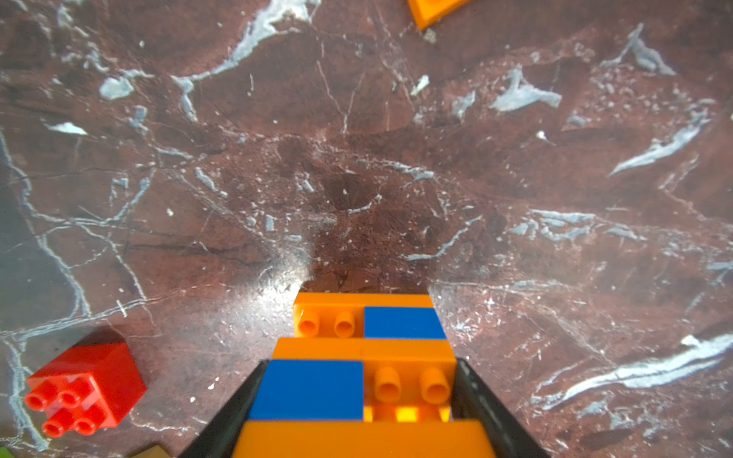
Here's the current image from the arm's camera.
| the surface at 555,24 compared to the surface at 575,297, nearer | surface at 555,24 |
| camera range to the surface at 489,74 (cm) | 9.7 |
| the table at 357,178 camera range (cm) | 10.9 |
